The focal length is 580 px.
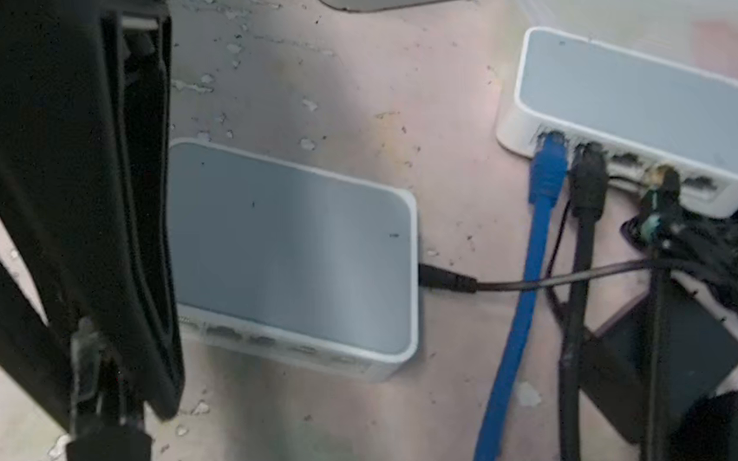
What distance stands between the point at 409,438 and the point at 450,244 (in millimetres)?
83

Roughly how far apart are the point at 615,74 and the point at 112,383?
0.287 metres

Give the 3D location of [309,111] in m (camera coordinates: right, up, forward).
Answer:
(-0.030, 0.054, 0.283)

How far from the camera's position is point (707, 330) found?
0.260 m

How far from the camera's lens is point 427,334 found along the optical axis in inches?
9.71

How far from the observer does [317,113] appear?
28.4cm

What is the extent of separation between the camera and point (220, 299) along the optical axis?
19.7 cm

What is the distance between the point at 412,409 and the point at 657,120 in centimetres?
17.2

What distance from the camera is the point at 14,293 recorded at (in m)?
0.091

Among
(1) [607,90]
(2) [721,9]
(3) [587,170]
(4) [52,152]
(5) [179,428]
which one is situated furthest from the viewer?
(2) [721,9]

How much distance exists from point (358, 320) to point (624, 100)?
174mm

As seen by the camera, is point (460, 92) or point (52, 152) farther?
point (460, 92)

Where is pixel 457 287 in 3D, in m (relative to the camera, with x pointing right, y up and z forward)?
(0.030, -0.020, 0.245)

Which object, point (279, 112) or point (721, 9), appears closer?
point (279, 112)

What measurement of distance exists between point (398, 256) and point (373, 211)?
2.0 cm

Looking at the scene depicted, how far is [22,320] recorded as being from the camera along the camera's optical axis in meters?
0.092

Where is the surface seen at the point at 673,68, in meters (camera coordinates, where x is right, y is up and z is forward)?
(0.141, 0.076, 0.332)

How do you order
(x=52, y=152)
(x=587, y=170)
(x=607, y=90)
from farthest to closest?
(x=607, y=90) → (x=587, y=170) → (x=52, y=152)

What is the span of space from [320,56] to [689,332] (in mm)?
187

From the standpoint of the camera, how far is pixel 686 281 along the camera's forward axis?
0.307 meters

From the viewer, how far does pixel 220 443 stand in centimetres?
19.7

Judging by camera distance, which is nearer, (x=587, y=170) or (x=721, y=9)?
(x=587, y=170)

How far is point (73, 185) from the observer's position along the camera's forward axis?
7.6 centimetres
